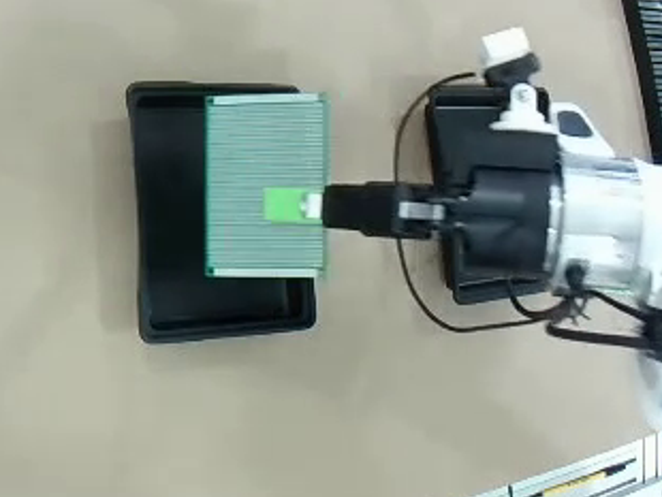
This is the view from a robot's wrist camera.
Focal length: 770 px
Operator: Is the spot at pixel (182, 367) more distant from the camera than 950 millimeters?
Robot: No
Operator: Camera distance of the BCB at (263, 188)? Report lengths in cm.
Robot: 49 centimeters
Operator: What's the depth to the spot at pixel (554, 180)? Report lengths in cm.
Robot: 44 centimeters
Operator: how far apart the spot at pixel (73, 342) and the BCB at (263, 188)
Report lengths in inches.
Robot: 7 inches
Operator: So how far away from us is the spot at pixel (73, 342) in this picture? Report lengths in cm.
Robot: 54 centimeters
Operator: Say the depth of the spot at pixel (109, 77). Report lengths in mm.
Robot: 555 millimeters
